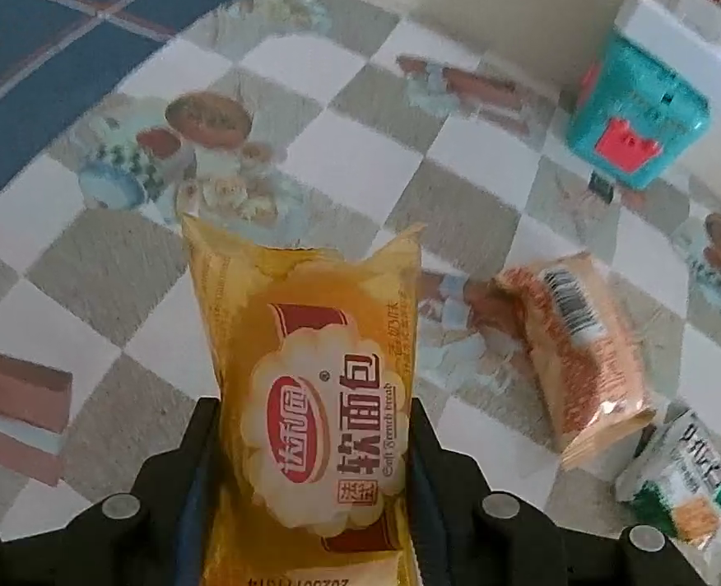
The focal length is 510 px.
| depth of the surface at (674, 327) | 270 mm |
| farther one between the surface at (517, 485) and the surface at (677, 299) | the surface at (677, 299) |
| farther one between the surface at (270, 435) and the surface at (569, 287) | the surface at (569, 287) |
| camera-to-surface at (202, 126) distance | 259 mm |
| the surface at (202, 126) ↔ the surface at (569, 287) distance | 207 mm |
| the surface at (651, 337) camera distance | 262 mm |
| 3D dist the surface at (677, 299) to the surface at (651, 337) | 45 mm |
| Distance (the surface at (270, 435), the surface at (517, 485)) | 154 mm |
